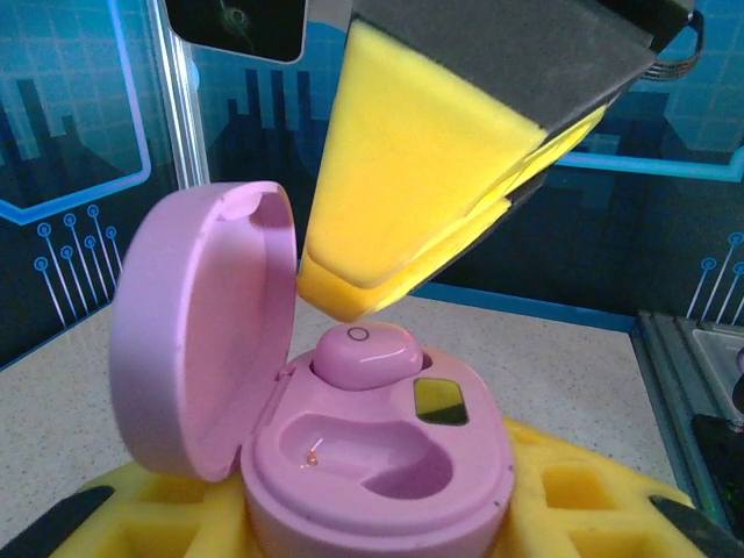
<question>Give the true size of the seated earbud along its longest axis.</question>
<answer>About 20mm.</answer>
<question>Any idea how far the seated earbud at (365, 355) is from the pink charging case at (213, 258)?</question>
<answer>About 31mm.</answer>
